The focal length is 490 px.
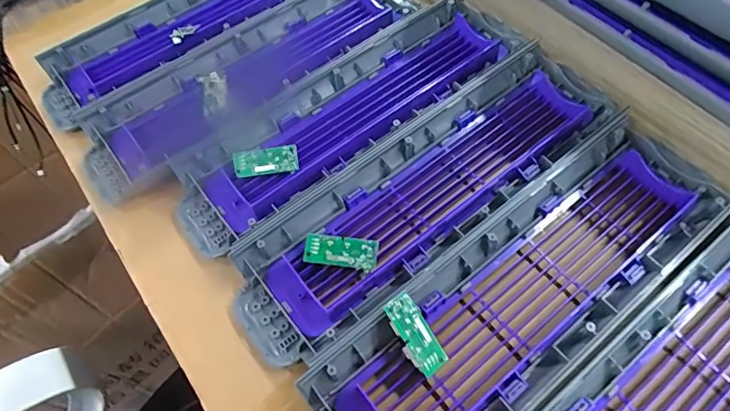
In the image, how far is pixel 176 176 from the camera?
13.04 inches

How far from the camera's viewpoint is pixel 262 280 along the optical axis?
0.30 metres

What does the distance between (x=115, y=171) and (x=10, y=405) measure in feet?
0.68

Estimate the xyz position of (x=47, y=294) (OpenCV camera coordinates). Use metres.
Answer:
(-0.408, 0.115, 0.628)

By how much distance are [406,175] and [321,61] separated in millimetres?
115

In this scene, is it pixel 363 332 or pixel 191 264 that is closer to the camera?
pixel 363 332

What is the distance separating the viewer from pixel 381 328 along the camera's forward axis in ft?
0.87

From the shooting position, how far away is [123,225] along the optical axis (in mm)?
327

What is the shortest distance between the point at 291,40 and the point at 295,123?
3.38 inches

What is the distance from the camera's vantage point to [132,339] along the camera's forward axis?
81.9 centimetres

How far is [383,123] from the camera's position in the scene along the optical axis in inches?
13.21

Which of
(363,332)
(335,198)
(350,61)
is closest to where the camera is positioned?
(363,332)

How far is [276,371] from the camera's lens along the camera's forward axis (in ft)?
0.91

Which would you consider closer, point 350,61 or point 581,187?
point 581,187

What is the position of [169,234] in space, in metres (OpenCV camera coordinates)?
(-0.129, 0.019, 0.322)

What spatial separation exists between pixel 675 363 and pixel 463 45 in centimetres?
26.2

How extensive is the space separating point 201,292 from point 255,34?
21.7cm

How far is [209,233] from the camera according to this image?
0.33 meters

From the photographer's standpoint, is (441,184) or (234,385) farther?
(441,184)

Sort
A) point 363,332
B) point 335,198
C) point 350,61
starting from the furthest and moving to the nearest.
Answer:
1. point 350,61
2. point 335,198
3. point 363,332

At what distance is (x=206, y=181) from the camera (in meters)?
0.33

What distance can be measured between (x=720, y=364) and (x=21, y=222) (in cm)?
108.5

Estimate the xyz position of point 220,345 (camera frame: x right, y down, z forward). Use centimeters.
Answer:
(-8.6, 8.4, 29.2)
